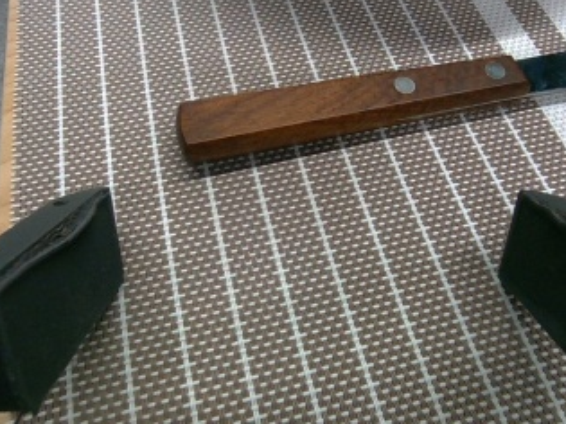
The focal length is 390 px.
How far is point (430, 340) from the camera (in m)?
0.089
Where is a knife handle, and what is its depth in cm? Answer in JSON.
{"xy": [241, 123], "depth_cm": 9.9}
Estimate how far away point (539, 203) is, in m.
0.074
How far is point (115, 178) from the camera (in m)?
0.104
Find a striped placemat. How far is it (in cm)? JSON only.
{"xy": [313, 308], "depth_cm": 9.2}
